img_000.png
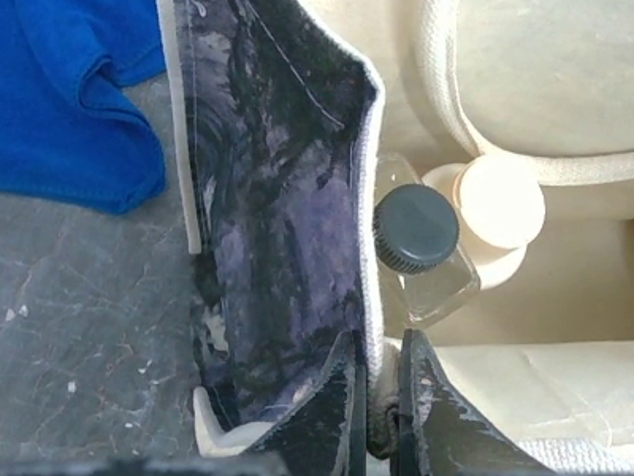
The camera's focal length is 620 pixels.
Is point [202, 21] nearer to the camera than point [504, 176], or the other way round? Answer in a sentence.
Of point [504, 176] and point [202, 21], the shallower in depth is point [202, 21].

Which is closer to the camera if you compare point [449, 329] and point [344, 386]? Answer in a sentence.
Of point [449, 329] and point [344, 386], the lower depth value goes to point [344, 386].

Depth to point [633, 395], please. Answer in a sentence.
Relative to the camera, point [633, 395] sits at a depth of 19.2 cm.

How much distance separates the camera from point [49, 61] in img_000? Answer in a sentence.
By my estimate, point [49, 61] in img_000 is 39.6 cm from the camera.

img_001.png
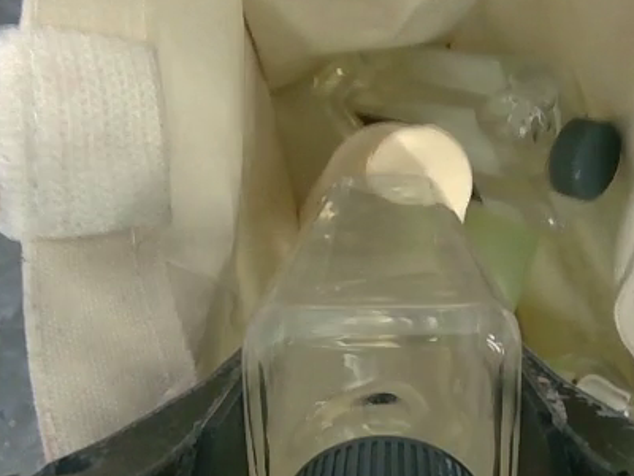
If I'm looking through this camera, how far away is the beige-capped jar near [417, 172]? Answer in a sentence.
The range from the camera to the beige-capped jar near [417, 172] is 25.5 cm.

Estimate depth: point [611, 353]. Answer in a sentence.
Measured from the camera, point [611, 353] is 31.2 cm away.

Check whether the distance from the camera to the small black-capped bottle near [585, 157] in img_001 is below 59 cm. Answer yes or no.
Yes

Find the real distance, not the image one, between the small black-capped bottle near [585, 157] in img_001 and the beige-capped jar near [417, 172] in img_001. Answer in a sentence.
Measured point to point, the small black-capped bottle near [585, 157] in img_001 and the beige-capped jar near [417, 172] in img_001 are 7.2 cm apart.

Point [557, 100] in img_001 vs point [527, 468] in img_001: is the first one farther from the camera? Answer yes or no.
Yes

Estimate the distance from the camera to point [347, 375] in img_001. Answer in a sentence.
In camera coordinates, point [347, 375] in img_001 has a depth of 10.2 cm.

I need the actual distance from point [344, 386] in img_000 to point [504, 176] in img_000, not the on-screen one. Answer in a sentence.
The estimated distance from point [504, 176] in img_000 to point [344, 386] in img_000 is 20.8 cm.

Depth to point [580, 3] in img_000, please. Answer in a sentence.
Point [580, 3] in img_000 has a depth from the camera of 23.1 cm.

